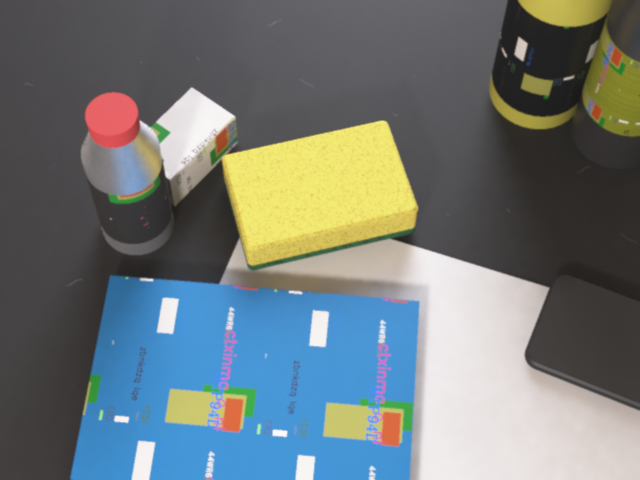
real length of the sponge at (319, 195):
11.5cm
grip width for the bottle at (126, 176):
4.6cm
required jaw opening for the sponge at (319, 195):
7.8cm
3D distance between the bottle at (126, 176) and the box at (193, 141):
9.3cm
